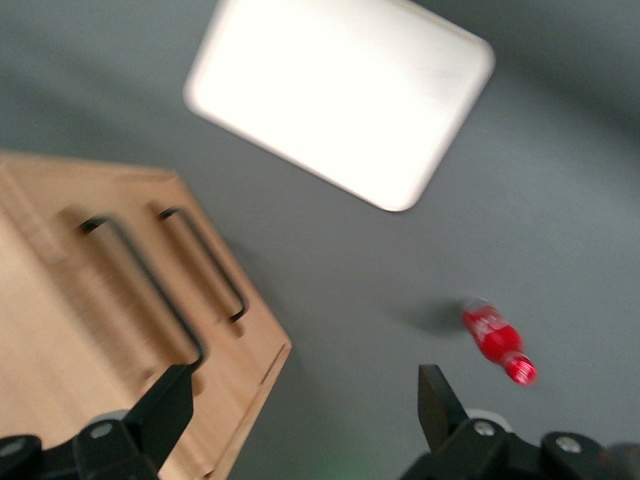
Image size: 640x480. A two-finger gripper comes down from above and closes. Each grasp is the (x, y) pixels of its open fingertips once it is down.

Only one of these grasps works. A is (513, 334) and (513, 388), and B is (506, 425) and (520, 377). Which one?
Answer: A

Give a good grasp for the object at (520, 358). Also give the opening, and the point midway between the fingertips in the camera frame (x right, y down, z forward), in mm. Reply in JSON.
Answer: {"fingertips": [[487, 364], [541, 367]], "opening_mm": 63, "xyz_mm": [230, 152, 464]}

